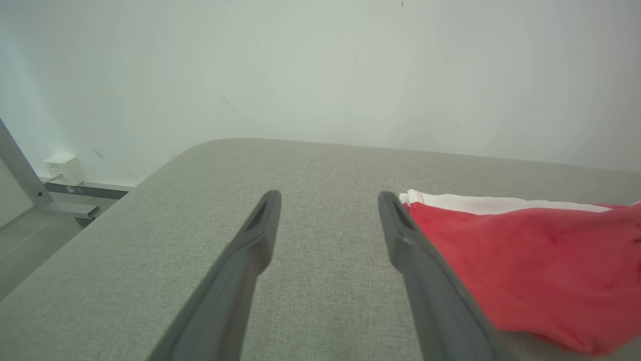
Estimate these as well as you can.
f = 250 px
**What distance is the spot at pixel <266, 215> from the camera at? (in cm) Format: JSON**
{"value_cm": 9.4}

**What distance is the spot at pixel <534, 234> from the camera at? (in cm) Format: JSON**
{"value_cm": 22.7}

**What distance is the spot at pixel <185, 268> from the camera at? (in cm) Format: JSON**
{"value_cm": 22.6}

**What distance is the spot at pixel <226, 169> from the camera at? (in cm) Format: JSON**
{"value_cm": 37.4}

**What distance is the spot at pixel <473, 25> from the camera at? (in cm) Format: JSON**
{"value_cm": 49.0}

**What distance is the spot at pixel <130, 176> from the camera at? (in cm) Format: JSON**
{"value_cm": 78.7}

